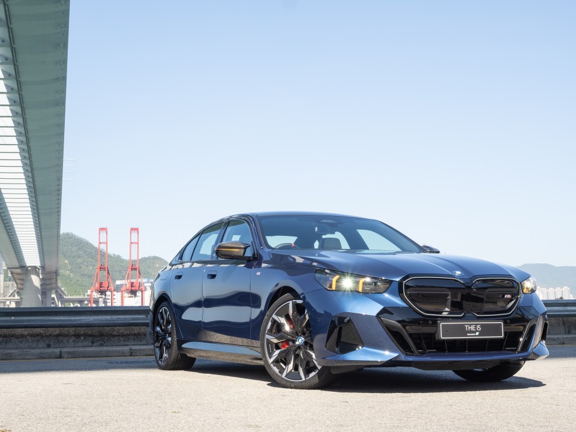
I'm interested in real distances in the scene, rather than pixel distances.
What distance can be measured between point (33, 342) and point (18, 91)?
20.7m

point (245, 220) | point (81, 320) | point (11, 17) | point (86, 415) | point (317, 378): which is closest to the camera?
point (86, 415)

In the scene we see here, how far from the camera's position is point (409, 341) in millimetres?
5352

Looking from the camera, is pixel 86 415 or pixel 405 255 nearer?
pixel 86 415

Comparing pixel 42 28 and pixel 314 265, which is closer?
pixel 314 265

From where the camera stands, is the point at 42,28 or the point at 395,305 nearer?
the point at 395,305

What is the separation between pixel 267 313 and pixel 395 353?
4.01 ft

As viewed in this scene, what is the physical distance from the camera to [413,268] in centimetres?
561

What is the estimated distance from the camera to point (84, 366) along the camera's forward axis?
870 cm

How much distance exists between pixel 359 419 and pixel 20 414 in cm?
208

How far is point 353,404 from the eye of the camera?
5.00m

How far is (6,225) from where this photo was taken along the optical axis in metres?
58.0

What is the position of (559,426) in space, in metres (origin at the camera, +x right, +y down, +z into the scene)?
(1.46, 1.13, 4.17)

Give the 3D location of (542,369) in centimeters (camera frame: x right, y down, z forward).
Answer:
(250, 150, 758)

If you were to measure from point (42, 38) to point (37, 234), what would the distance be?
43318 millimetres

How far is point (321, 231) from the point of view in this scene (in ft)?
23.3

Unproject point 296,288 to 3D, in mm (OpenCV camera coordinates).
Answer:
(66, 547, 5852)

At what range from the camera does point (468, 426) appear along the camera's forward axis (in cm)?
414

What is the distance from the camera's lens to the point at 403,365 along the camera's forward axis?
17.6ft

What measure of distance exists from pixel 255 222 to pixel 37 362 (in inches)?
170

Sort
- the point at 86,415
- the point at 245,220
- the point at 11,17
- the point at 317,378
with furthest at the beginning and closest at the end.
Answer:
the point at 11,17
the point at 245,220
the point at 317,378
the point at 86,415

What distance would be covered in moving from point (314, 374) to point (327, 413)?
1.03 m

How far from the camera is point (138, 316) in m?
17.0
